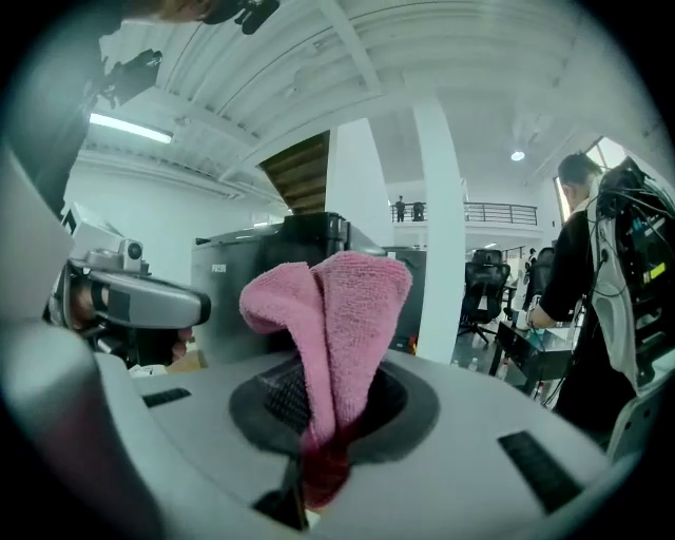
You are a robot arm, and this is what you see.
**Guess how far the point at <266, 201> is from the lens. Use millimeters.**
Roughly 4115 mm from the viewpoint.

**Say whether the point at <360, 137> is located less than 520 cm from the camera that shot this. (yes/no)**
yes

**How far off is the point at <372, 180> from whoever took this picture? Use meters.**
That's 2.673 m.

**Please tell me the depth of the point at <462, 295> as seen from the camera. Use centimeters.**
Around 78.2 cm.

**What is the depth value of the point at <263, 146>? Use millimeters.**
It's roughly 1755 mm from the lens.

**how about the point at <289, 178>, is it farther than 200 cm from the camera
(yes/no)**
yes

